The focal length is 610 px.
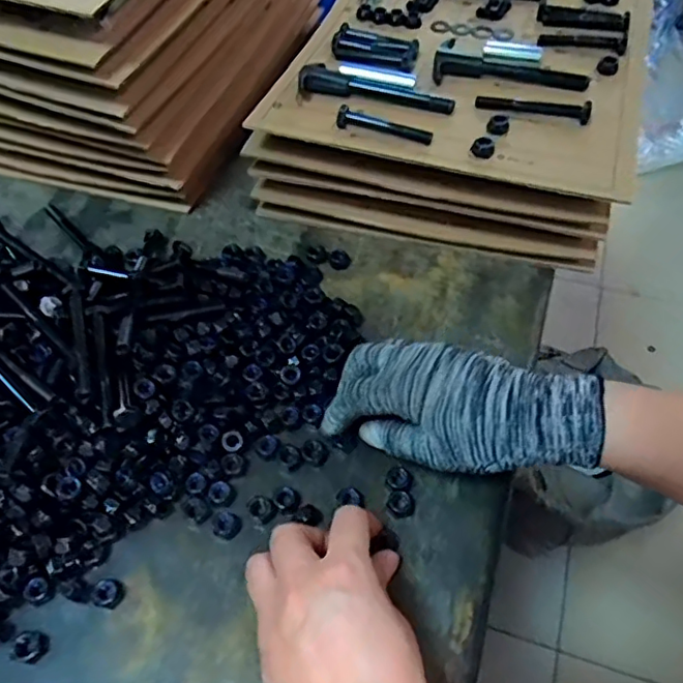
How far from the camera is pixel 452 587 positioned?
368mm

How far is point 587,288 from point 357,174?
1063 millimetres

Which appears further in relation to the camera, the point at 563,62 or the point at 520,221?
the point at 563,62

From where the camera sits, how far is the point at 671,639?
0.997 meters

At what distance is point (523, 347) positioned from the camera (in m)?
0.472

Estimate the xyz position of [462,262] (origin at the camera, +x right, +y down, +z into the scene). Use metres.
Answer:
(0.103, -0.068, 0.522)

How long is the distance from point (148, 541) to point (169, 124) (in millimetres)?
336

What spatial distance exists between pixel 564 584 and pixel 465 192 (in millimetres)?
847

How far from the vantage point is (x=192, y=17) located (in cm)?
52.6

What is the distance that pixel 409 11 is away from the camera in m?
0.599

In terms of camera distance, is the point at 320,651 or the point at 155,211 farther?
the point at 155,211

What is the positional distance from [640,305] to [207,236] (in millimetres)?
1179

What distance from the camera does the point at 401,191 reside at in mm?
502

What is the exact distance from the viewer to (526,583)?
3.586ft

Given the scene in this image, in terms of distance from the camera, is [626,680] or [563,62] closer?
[563,62]

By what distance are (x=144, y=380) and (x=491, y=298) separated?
0.903 feet

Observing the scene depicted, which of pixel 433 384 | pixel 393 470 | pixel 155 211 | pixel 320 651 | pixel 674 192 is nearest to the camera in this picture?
pixel 320 651

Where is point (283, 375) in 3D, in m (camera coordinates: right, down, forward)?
(-0.042, 0.024, 0.442)

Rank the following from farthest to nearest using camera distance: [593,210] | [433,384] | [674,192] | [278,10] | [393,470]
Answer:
[674,192] → [278,10] → [593,210] → [393,470] → [433,384]

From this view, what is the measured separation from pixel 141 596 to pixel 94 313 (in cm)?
19.1

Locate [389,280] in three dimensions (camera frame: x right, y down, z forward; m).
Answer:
(0.040, -0.051, 0.514)

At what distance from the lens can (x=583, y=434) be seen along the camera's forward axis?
33.2 cm

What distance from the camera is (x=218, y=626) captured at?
0.362 meters
